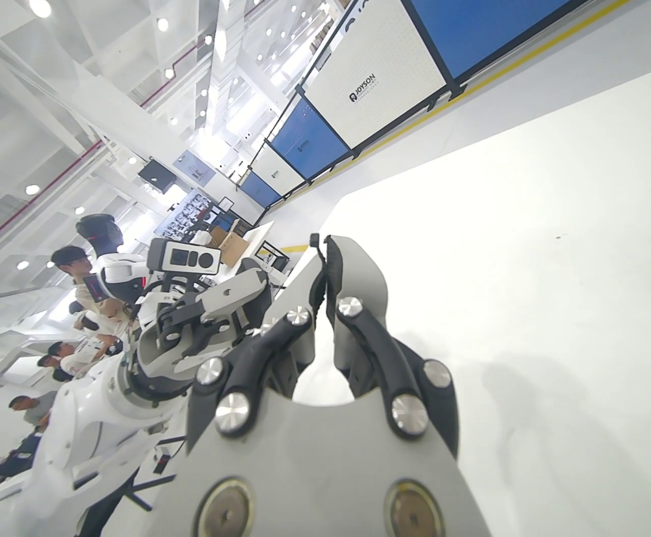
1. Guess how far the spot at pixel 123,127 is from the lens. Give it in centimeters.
413.4 cm
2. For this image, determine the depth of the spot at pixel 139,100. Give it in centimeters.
449.6 cm
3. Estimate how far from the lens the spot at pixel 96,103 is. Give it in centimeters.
387.3 cm
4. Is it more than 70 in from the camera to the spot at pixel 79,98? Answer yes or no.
Yes
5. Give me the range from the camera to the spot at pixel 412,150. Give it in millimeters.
2026 mm
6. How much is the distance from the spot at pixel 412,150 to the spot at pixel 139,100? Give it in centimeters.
561.0 cm
